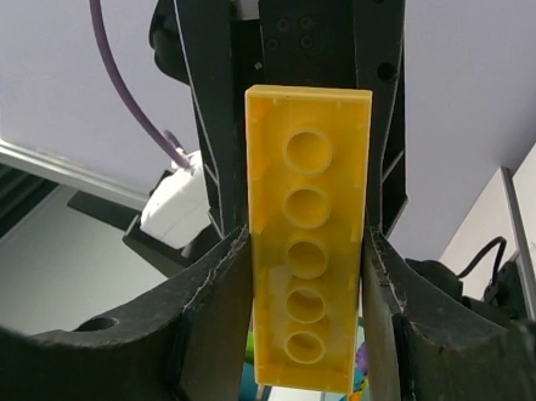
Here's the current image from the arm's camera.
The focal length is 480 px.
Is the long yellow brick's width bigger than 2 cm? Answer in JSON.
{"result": true}

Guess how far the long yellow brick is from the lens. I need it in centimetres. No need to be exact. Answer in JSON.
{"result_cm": 13}

